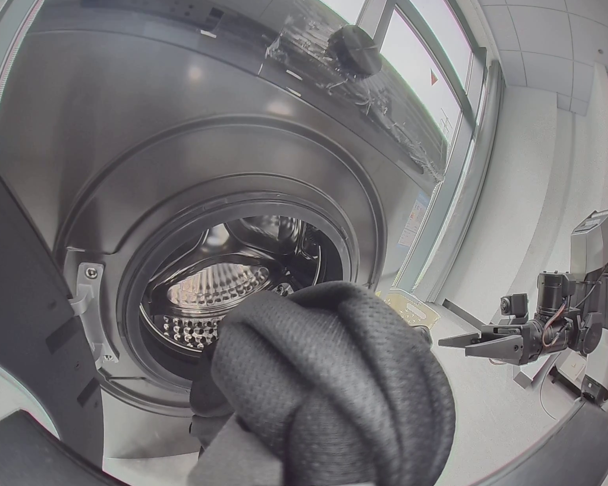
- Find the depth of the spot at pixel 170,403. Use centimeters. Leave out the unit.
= 22.5
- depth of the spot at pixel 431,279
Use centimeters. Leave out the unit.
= 186.7
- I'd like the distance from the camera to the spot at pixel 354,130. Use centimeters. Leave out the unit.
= 20.5
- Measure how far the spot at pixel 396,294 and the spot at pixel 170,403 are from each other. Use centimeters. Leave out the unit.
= 99.6
